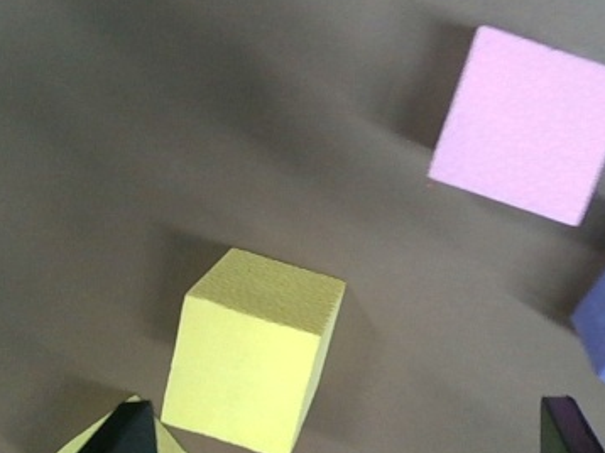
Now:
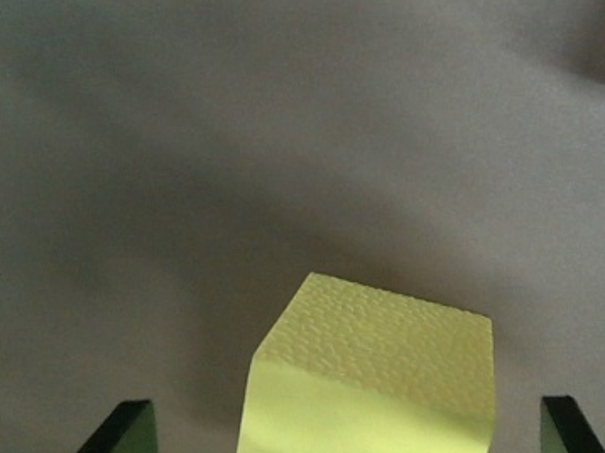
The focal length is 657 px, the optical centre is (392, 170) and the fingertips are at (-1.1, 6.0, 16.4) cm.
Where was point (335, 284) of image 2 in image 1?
[246, 256]
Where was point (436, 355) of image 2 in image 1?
[299, 300]
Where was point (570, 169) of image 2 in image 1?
[402, 196]
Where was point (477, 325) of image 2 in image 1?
[334, 285]
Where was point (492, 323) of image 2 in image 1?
[346, 285]
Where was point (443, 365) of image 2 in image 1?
[302, 306]
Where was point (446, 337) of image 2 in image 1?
[310, 290]
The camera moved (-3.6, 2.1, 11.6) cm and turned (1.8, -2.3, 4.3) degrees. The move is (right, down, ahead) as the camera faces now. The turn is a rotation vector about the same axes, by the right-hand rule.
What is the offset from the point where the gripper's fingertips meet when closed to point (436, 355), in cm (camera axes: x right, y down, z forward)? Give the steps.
Same point in image 1: (299, 300)
Lens distortion: small
Corrected for the turn = (299, 300) rotated by (-1.8, 2.3, -4.3) degrees = (336, 327)
Shift in x = 336 − 436 = -100 px
Pixels from centre = 336 − 392 = -56 px
Depth = (focal length × move right − pixels from centre × move ahead) ÷ shift = (657 × (-3.6) − (-56) × 11.6) ÷ (-100) = (-2365.2 − (-649.6)) ÷ (-100) = -1715.6 ÷ (-100) = 17.2 cm
Right of the camera = (x − centre x) × depth ÷ focal length = (436 − 392) × 17.2 ÷ 657 = 1.2 cm
Down from the camera = (y − centre y) × depth ÷ focal length = (355 − 170) × 17.2 ÷ 657 = 4.8 cm
Offset = (right, down, depth) − fingertips = (1.2, 4.8, 17.2) − (-1.1, 6.0, 16.4) = (2.3, -1.2, 0.8) cm
Is that point where the fingertips would close? maybe
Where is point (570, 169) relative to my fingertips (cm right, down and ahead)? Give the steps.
Same point in image 1: (402, 196)
Lens distortion: small
Corrected for the turn = (402, 196) rotated by (-1.8, 2.3, -4.3) degrees = (431, 215)
Shift in x = 431 − 570 = -139 px
Pixels from centre = 431 − 392 = 39 px
Depth = (focal length × move right − pixels from centre × move ahead) ÷ shift = (657 × (-3.6) − 39 × 11.6) ÷ (-139) = (-2365.2 − 452.4) ÷ (-139) = -2817.6 ÷ (-139) = 20.3 cm
Right of the camera = (x − centre x) × depth ÷ focal length = (570 − 392) × 20.3 ÷ 657 = 5.5 cm
Down from the camera = (y − centre y) × depth ÷ focal length = (169 − 170) × 20.3 ÷ 657 = 0.0 cm
Offset = (right, down, depth) − fingertips = (5.5, 0.0, 20.3) − (-1.1, 6.0, 16.4) = (6.6, -6.0, 3.9) cm
Is that point where the fingertips would close? no
